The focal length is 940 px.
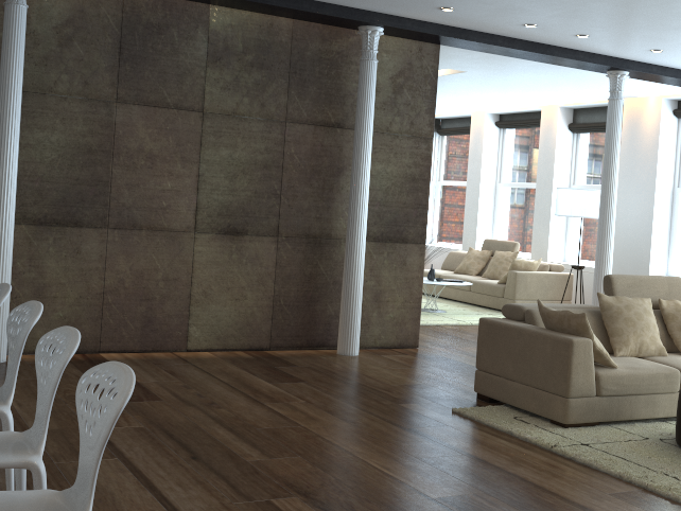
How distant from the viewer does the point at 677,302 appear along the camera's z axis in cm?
711

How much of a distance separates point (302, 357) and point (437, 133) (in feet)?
32.5

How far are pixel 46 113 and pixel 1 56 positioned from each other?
571 millimetres

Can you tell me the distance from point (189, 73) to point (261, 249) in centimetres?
161

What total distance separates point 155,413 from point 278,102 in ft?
11.0

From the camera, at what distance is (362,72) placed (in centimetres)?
820

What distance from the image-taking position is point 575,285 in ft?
44.1

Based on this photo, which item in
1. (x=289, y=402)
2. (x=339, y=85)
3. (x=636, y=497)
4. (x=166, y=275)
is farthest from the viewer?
(x=339, y=85)

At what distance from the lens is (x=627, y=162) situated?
1260 centimetres

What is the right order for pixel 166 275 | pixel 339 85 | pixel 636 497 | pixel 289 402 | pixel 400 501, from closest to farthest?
pixel 400 501 → pixel 636 497 → pixel 289 402 → pixel 166 275 → pixel 339 85

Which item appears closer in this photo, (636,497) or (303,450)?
(636,497)

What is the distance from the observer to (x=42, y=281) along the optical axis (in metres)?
7.36

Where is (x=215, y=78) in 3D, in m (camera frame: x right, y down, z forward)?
(-1.04, -1.48, 7.85)

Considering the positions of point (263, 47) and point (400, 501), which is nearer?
point (400, 501)

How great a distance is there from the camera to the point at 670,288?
724cm

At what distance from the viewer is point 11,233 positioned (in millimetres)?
6945

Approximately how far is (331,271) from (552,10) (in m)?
2.97

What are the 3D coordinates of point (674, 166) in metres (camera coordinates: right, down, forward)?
(4.42, -1.17, 12.27)

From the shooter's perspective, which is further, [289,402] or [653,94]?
[653,94]

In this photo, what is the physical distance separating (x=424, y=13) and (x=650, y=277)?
2882 millimetres

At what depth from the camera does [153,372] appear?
22.9 ft

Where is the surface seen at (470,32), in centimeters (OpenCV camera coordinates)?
(119, -204, 847)

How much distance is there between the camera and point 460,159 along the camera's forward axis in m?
16.7
